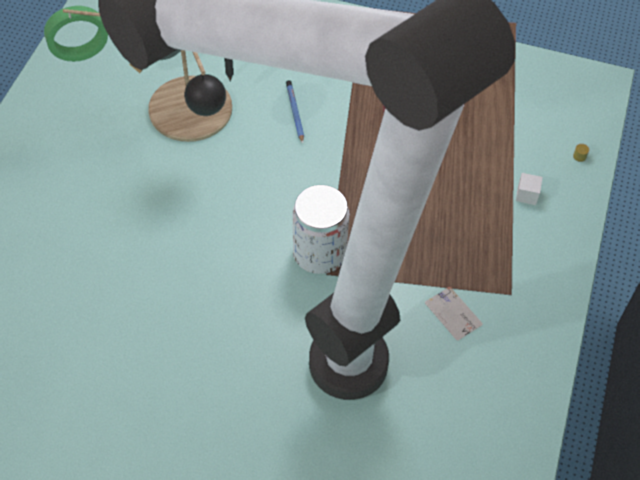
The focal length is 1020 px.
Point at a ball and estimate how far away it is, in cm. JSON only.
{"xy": [205, 95], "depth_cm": 162.2}
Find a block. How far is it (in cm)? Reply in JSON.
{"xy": [528, 189], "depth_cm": 174.9}
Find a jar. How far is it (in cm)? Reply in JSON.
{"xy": [320, 229], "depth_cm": 158.1}
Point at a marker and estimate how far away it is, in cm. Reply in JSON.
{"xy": [295, 110], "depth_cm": 186.9}
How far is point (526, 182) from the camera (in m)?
1.758
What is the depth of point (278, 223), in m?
1.744
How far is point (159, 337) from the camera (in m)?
1.618
